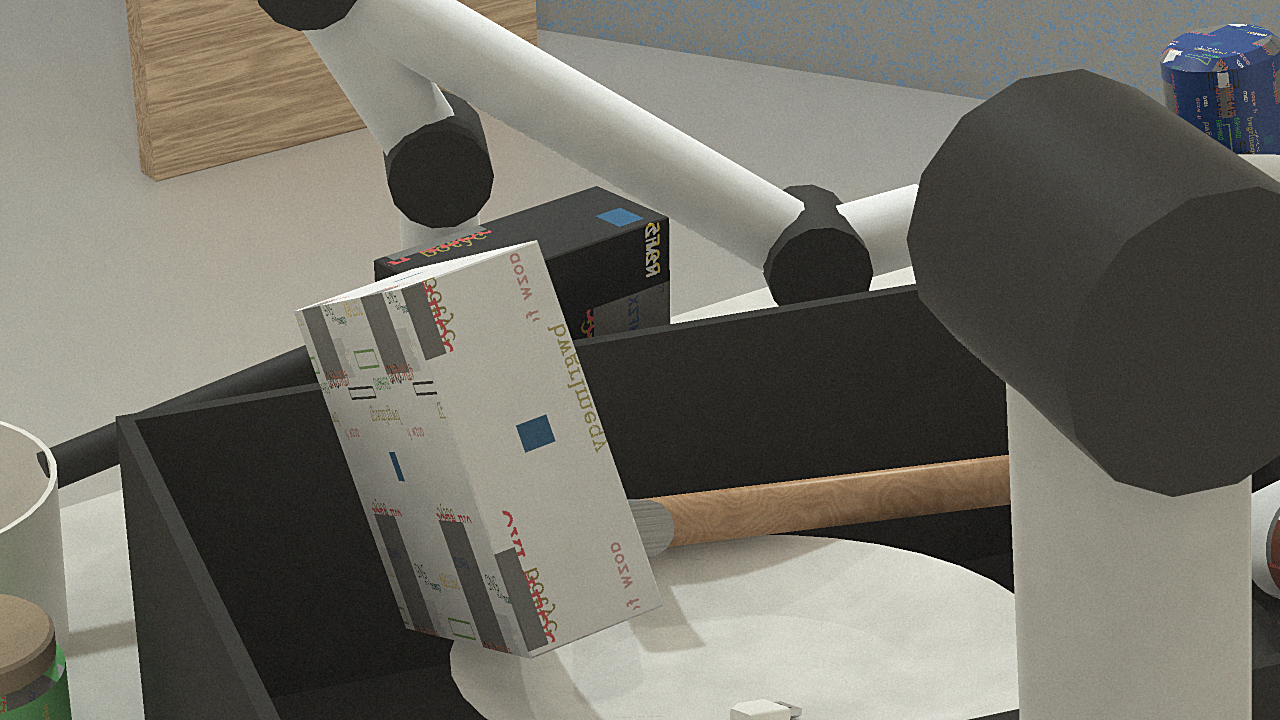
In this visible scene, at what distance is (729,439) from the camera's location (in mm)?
1588

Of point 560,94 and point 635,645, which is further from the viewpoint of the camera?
point 560,94

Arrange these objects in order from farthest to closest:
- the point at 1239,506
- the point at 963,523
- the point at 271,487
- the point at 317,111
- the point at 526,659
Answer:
1. the point at 317,111
2. the point at 963,523
3. the point at 271,487
4. the point at 526,659
5. the point at 1239,506

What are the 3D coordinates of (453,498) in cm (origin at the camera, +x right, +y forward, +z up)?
(-7.6, 125.8, -5.7)

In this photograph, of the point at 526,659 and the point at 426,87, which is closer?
the point at 526,659

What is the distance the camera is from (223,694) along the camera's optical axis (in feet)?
4.265

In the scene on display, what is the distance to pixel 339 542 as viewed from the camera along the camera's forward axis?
1533 mm

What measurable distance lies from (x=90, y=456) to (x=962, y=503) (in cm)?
45.4

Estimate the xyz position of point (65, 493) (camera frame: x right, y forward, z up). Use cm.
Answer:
(-63.4, 340.4, -14.7)

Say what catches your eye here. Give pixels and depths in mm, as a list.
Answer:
- box [480, 454]: 1226 mm

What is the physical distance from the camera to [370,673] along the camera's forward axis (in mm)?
1570

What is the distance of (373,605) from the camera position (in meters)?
1.554

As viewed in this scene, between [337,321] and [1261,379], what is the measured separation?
57.8cm

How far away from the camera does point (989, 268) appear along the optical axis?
868 millimetres

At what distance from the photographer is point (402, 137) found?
1729 mm

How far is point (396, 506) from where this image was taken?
1364 mm

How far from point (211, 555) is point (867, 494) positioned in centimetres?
32.3

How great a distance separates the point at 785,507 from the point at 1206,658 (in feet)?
1.949
